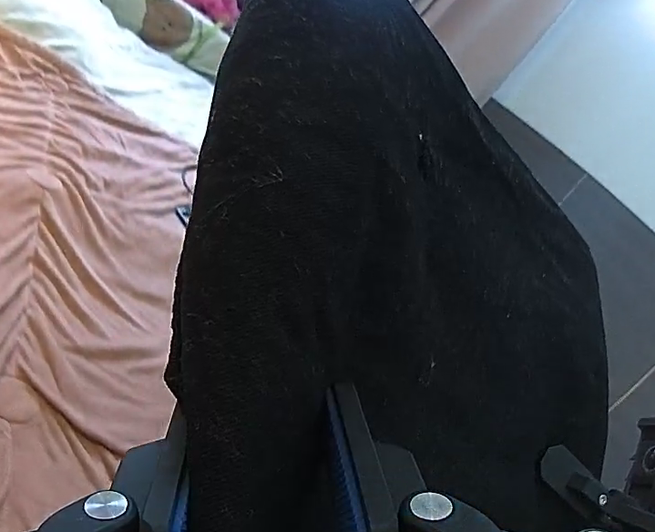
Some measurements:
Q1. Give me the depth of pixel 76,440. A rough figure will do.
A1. 43 centimetres

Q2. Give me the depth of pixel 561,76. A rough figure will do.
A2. 195 centimetres

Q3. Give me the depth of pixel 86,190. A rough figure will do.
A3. 72 centimetres

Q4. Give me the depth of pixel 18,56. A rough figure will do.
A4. 82 centimetres

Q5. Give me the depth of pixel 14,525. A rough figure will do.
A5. 33 centimetres

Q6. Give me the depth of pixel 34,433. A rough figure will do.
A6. 40 centimetres

